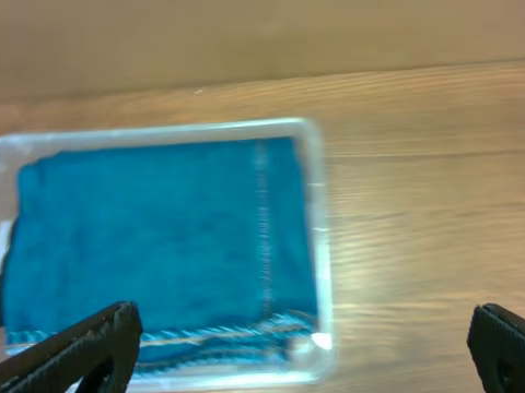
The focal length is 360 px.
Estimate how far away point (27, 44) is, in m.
0.507
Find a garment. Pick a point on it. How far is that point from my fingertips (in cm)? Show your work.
Where the fingertips would meet: pixel (303, 325), depth ~ 9.5 cm
Garment: pixel (162, 227), depth ~ 37.5 cm
Forward = object depth - fingertip depth = 37.5 - 9.5 = 28.0 cm
Right of the fingertips ~ -15.0 cm
Down from the fingertips ~ 0.0 cm
Distance = sqrt(forward**2 + right**2 + down**2) = sqrt(28.0**2 + (-15.0)**2 + 0.0**2) = 31.8 cm
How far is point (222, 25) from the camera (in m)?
0.505
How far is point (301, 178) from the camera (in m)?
0.394
